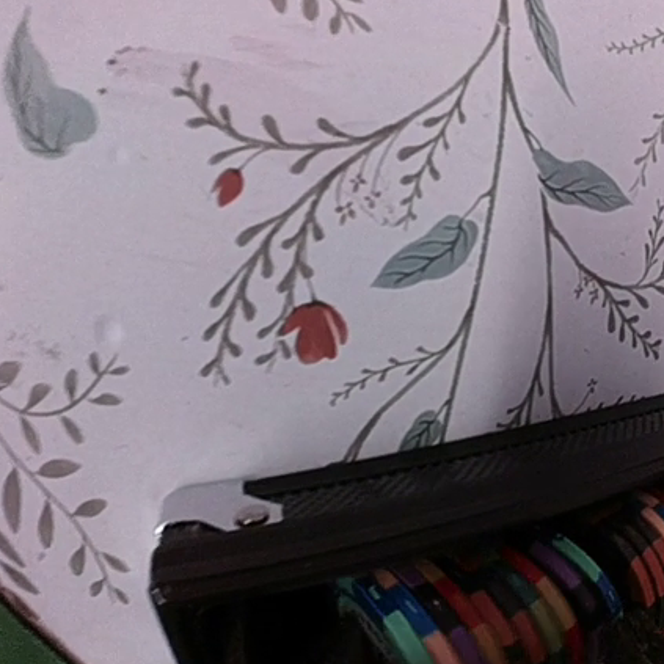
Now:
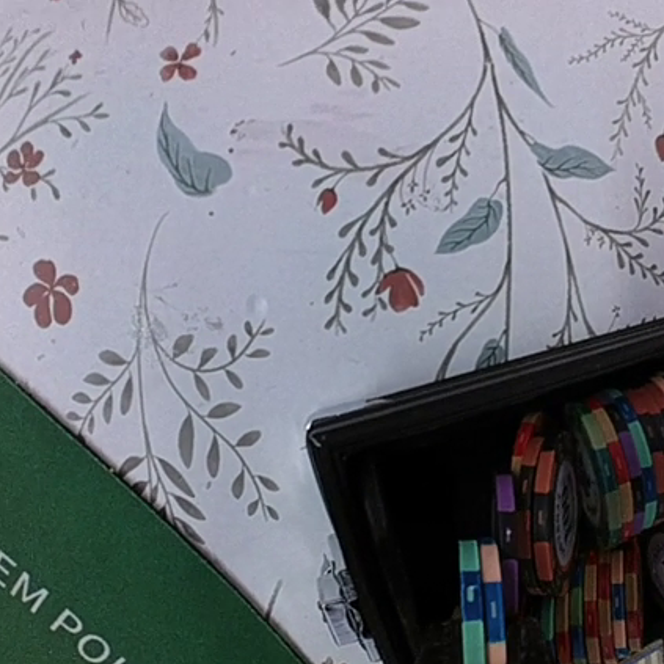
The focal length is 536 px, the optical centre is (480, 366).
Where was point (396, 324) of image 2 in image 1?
[300, 379]
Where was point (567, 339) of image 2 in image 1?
[525, 418]
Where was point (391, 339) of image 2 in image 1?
[291, 400]
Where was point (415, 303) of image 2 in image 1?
[331, 354]
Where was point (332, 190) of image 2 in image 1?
[237, 172]
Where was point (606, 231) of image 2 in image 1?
[603, 283]
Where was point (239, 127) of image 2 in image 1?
[121, 57]
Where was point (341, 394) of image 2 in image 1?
[214, 466]
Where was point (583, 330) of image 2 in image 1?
[547, 407]
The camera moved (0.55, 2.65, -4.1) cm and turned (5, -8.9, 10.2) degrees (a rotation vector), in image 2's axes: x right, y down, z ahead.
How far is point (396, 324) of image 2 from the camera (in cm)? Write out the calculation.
Same point in image 1: (300, 379)
Lens distortion: small
With the camera's turn undone = (300, 379) rotated by (-5, 8.9, -10.2) degrees = (396, 448)
Disparity in y = 448 - 324 = 124 px
Pixels from centre = 448 - 366 = 82 px
Depth = (focal length * move down - pixels from centre * move ahead) / disparity = (536 * 2.65 - 82 * (-4.1)) / 124 = (1420.4 - (-336.2)) / 124 = 1756.6 / 124 = 14.2 cm
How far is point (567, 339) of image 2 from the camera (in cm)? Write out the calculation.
Same point in image 1: (525, 418)
Lens distortion: small
With the camera's turn undone = (525, 418) rotated by (-5, 8.9, -10.2) degrees = (625, 451)
Disparity in y = 451 - 339 = 112 px
Pixels from centre = 451 - 366 = 85 px
Depth = (focal length * move down - pixels from centre * move ahead) / disparity = (536 * 2.65 - 85 * (-4.1)) / 112 = (1420.4 - (-348.5)) / 112 = 1768.9 / 112 = 15.8 cm
